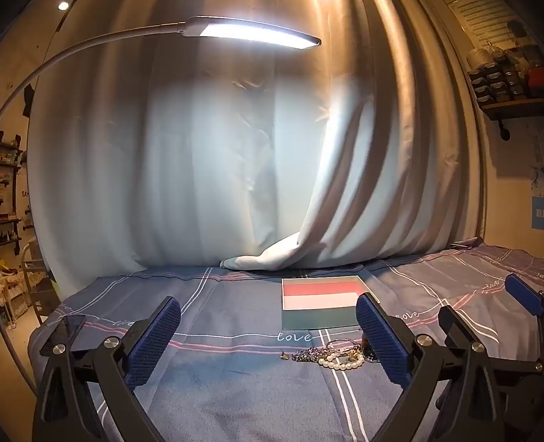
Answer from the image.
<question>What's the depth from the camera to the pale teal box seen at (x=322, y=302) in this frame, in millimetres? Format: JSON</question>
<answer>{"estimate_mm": 496}</answer>
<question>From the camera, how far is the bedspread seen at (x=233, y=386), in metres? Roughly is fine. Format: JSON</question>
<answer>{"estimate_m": 0.24}</answer>
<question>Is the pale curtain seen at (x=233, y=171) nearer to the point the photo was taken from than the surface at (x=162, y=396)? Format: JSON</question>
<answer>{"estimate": false}</answer>
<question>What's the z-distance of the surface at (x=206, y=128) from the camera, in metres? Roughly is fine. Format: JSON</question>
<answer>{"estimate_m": 0.54}</answer>
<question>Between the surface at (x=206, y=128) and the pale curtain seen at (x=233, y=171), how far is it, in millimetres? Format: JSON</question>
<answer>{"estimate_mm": 151}</answer>
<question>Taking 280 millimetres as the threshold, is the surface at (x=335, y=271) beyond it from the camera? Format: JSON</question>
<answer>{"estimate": true}</answer>
